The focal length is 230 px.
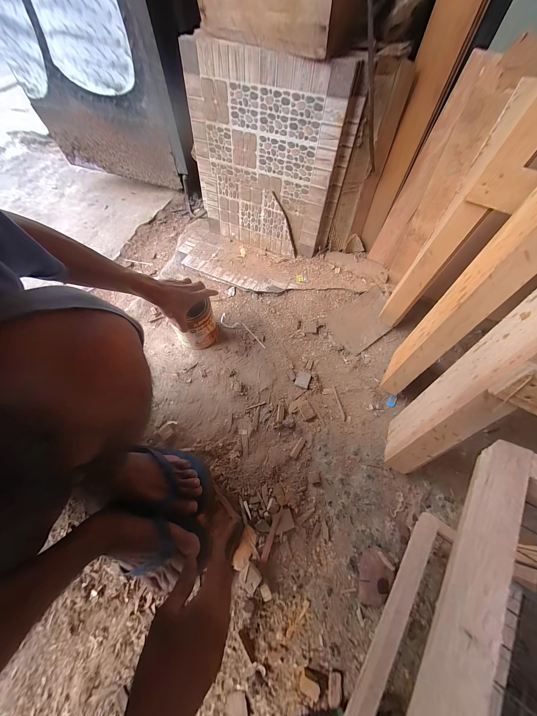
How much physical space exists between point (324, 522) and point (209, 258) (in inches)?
30.51

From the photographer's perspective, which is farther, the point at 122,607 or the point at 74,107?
the point at 74,107

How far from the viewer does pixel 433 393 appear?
0.415 meters

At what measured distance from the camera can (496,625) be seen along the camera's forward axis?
10.4cm

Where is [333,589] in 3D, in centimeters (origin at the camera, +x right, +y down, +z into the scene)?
(11.5, 40.7, 40.3)

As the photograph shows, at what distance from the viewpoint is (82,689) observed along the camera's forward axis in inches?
14.17

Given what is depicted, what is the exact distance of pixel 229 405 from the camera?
0.581 m

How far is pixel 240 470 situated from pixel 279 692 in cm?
31.6

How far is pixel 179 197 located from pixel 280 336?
832mm

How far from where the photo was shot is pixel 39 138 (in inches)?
56.18

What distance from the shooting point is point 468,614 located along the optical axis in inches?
4.29

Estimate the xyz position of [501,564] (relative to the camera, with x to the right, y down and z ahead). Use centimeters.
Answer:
(11.6, 10.3, 11.4)

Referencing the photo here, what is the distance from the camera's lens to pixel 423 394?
45.0 centimetres

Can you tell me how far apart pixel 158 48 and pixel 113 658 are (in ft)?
4.598

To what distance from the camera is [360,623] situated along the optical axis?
0.384 metres

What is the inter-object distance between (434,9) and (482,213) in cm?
38.6

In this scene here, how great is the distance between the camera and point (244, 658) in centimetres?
36.9

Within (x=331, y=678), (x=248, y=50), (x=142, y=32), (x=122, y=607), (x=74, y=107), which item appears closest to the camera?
(x=331, y=678)

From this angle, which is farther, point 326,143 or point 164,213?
point 164,213

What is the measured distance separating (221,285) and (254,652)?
2.613 feet

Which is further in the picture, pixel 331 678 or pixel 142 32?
pixel 142 32

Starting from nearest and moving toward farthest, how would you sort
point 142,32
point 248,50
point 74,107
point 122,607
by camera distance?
point 122,607 → point 248,50 → point 142,32 → point 74,107

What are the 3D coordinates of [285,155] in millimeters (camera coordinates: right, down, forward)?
(43, -507, 572)
